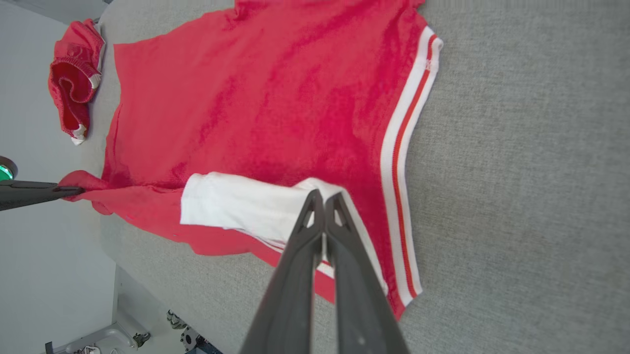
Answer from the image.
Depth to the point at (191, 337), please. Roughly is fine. Around 62 centimetres.
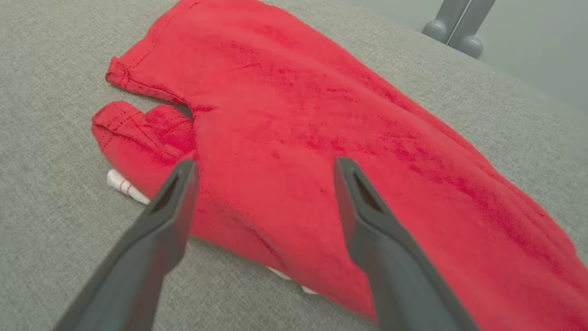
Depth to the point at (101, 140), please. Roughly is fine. Around 19 centimetres.
